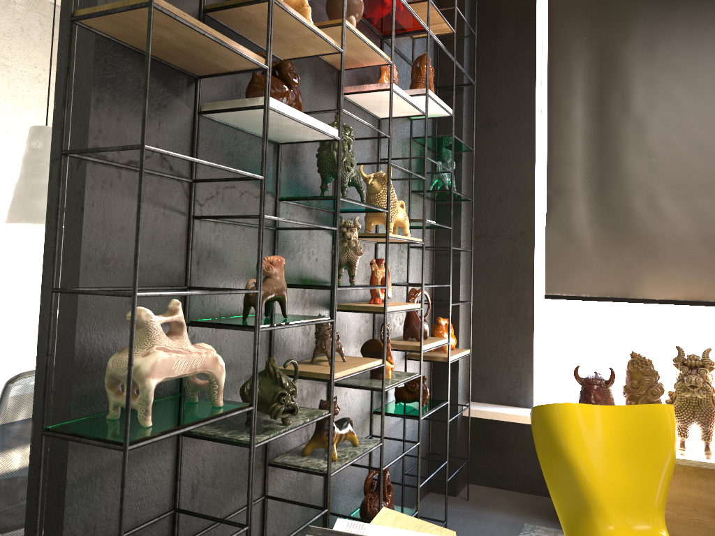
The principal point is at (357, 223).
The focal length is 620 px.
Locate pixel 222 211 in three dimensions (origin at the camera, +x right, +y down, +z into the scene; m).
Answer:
(-0.46, -0.04, 2.10)

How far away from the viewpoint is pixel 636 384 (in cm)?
331

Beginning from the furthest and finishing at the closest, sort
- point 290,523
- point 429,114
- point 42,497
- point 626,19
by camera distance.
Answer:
point 626,19 → point 429,114 → point 290,523 → point 42,497

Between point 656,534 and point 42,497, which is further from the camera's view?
point 656,534

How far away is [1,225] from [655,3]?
4.06m

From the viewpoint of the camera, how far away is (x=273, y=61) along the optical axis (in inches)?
94.3

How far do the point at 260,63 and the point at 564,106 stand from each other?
9.74 feet

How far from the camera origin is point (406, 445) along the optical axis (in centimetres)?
371

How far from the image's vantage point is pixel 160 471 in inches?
71.9

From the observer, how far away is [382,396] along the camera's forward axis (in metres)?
2.68

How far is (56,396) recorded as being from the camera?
1.57 m

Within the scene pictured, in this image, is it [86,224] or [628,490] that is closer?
[86,224]

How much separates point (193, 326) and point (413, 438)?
231cm

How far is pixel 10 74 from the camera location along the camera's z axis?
4.83 feet

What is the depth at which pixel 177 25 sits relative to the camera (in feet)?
5.14

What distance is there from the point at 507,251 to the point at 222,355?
2.69 meters

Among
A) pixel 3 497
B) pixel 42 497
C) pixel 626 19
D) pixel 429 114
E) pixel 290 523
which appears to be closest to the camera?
pixel 3 497

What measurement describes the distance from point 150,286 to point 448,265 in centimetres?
268

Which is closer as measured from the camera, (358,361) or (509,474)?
(358,361)

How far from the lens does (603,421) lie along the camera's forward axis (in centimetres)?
281

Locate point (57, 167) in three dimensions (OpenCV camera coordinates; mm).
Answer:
(-771, -142, 1587)

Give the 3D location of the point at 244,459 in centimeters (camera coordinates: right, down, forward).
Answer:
(-40, 85, 221)

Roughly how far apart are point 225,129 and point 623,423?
2.18 meters
